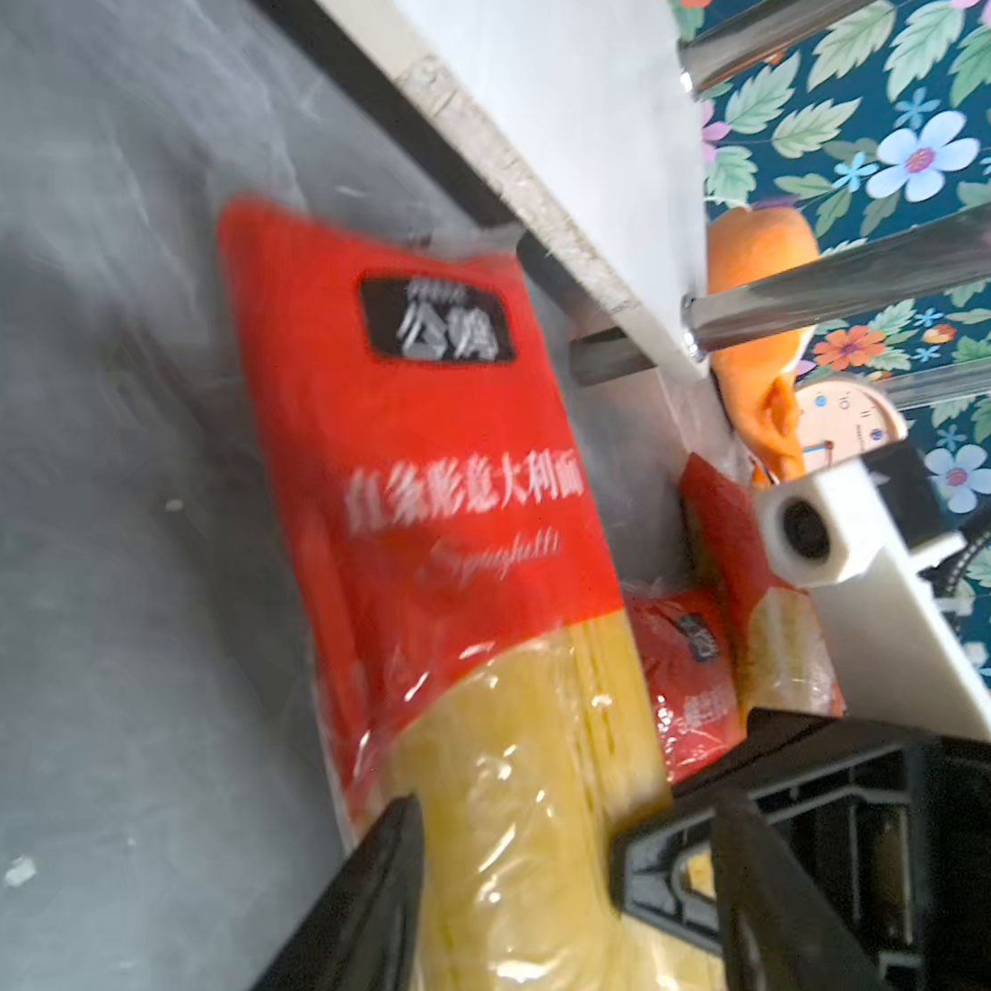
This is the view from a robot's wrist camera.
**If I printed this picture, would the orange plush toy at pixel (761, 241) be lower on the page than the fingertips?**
no

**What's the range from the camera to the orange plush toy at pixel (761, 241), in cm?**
41.3

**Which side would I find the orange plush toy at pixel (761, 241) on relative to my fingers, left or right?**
right

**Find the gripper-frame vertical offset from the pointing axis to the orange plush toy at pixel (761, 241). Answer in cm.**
4.4 up

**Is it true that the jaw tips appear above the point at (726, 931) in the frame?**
yes

